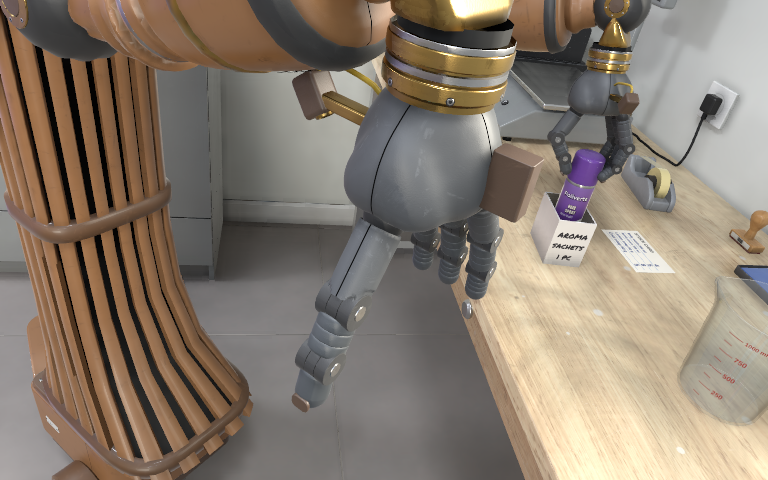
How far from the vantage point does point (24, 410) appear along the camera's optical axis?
4.879 feet

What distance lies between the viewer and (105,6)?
339 mm

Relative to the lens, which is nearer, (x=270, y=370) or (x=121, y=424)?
(x=121, y=424)

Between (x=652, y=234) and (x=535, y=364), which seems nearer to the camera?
(x=535, y=364)

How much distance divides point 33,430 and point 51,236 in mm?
772

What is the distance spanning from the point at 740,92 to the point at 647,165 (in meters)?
0.249

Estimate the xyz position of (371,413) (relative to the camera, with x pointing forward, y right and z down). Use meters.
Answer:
(1.645, -0.037, 0.513)

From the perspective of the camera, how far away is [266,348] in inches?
70.55

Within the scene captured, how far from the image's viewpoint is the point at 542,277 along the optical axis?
2.897ft

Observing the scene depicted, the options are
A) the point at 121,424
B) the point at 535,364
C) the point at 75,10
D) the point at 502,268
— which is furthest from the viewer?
the point at 121,424

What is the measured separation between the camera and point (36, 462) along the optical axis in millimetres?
1377

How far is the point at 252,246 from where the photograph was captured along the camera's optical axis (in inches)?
87.45

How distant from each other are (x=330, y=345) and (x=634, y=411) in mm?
543

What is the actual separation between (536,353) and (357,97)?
158.0cm

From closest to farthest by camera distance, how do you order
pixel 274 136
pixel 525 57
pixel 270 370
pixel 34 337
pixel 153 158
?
pixel 153 158
pixel 34 337
pixel 525 57
pixel 270 370
pixel 274 136

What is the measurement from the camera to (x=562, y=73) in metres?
1.481

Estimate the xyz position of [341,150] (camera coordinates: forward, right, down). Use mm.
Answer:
(2244, -171, -361)

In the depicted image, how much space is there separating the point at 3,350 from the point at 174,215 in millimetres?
621

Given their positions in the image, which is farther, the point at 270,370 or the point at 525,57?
the point at 270,370

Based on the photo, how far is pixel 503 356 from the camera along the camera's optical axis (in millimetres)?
728

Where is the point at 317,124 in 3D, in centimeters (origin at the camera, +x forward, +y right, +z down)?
(216.4, -25.9, -44.9)

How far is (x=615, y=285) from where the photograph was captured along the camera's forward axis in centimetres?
89.5

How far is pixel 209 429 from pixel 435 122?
1141mm
